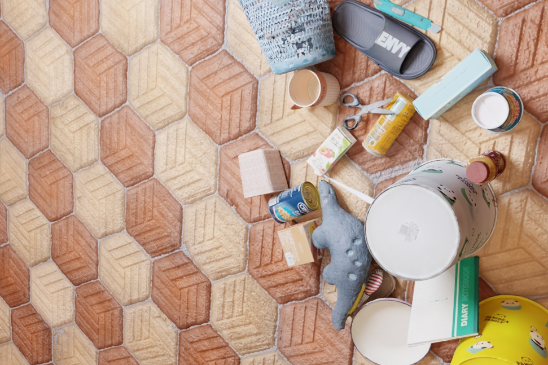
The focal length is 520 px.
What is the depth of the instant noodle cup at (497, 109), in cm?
102.7
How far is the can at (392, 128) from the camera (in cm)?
115.1
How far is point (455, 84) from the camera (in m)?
1.044
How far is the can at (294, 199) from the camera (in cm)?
127.9
